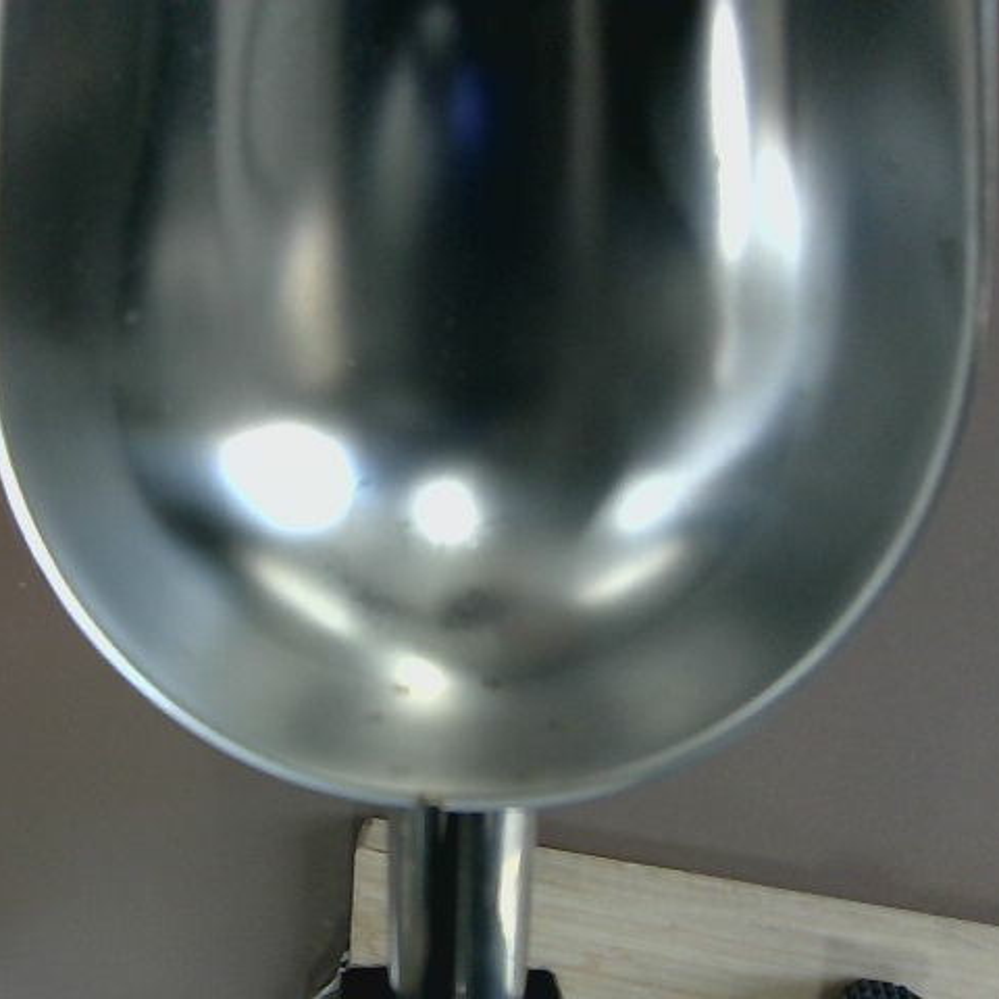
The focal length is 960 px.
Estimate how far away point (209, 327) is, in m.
0.133
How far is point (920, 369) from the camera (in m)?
0.128
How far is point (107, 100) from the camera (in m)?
0.129
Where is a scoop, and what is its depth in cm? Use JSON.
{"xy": [475, 373], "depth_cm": 13.2}
